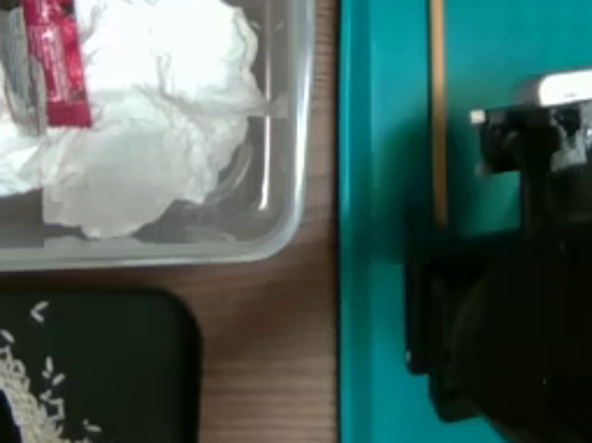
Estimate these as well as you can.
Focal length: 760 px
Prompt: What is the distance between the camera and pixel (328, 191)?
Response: Measured from the camera, pixel (328, 191) is 0.371 m away.

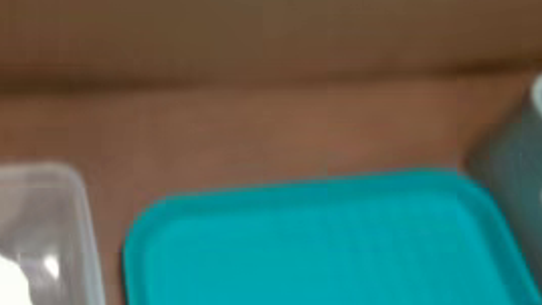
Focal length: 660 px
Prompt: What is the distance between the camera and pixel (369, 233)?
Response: Measured from the camera, pixel (369, 233) is 0.544 m away.

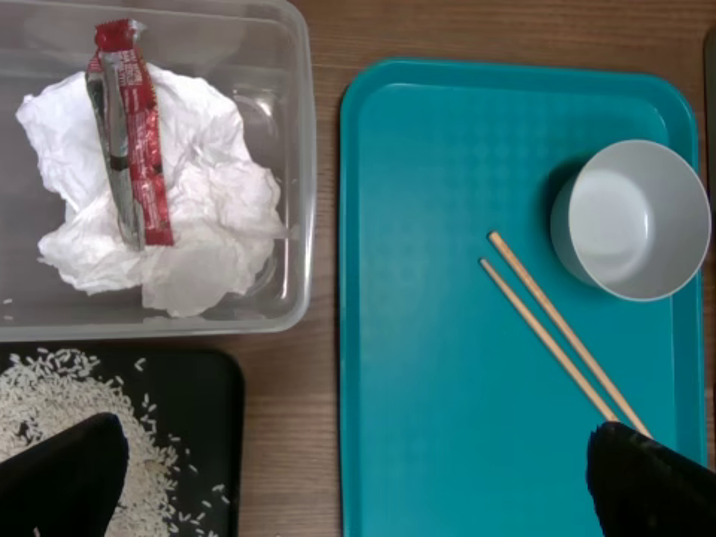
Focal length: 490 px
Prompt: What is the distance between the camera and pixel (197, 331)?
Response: Measured from the camera, pixel (197, 331) is 0.309 m away.

